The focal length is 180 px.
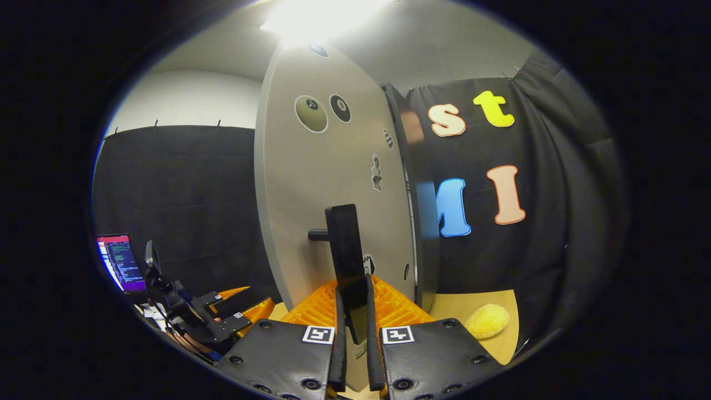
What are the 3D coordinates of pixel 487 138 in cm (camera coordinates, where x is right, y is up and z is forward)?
(59.9, 34.2, 60.2)

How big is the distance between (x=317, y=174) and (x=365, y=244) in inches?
4.04

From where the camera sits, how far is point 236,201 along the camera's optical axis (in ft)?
3.32

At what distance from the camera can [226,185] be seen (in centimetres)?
95.7

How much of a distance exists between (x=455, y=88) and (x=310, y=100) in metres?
1.01

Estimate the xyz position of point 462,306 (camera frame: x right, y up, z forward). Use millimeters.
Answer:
(455, -500, 540)

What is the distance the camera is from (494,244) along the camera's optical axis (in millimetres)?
590

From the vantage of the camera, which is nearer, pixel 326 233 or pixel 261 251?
pixel 326 233

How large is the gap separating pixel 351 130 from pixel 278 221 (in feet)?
0.51

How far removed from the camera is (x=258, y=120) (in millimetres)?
102

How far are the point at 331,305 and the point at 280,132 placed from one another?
13.5 cm

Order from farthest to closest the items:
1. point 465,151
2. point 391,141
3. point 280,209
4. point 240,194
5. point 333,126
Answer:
point 240,194 → point 465,151 → point 391,141 → point 333,126 → point 280,209

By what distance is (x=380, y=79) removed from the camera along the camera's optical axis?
37.80 inches

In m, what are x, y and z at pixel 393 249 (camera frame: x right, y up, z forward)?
(0.057, -0.080, 0.263)

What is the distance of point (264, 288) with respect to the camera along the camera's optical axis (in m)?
1.06

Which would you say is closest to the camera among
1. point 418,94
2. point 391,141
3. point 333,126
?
point 333,126

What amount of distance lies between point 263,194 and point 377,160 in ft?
0.61

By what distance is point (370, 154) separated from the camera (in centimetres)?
23.2

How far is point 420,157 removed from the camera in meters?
0.45

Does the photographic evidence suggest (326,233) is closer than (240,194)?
Yes

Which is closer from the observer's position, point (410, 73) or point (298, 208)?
point (298, 208)

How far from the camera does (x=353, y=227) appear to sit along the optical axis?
0.380ft

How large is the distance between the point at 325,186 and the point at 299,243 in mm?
57
